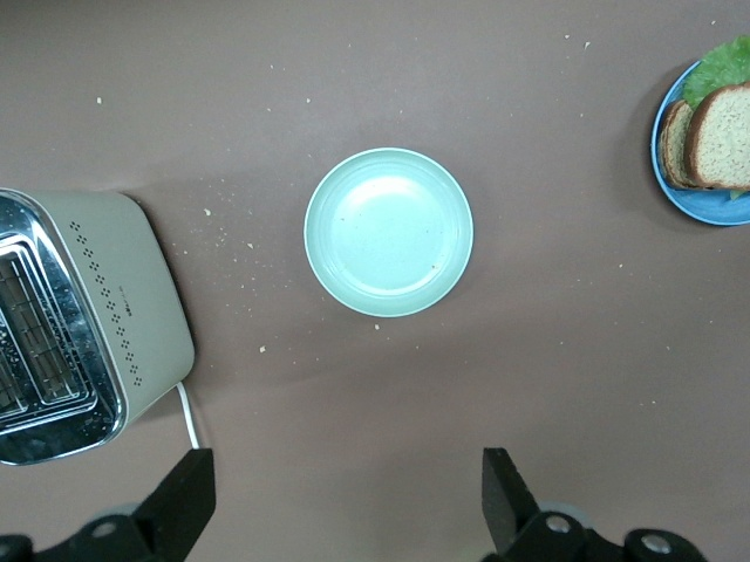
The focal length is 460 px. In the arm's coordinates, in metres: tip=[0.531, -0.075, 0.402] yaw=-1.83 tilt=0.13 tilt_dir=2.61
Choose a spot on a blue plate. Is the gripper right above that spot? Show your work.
Blue plate: pixel (389, 227)
Where the gripper would land: (382, 265)
Offset right in the picture: about 0.010 m
Offset up in the picture: about 0.046 m
Picture right, in the arm's axes = (cos(yaw), sin(yaw)) = (cos(-1.83), sin(-1.83)) = (-0.256, -0.967)
Picture up, in the arm's axes = (-sin(yaw), cos(yaw)) = (0.967, -0.256)
Move = offset right * picture right + offset up * picture up = 0.010 * (-0.256, -0.967) + 0.046 * (0.967, -0.256) = (0.042, -0.021) m
Target = tip + move = (0.531, -0.075) + (0.042, -0.021) = (0.573, -0.096) m
Length of the move = sqrt(0.042^2 + (-0.021)^2) = 0.047 m
Lined up (within 0.02 m)? 0.047 >= 0.02, so no
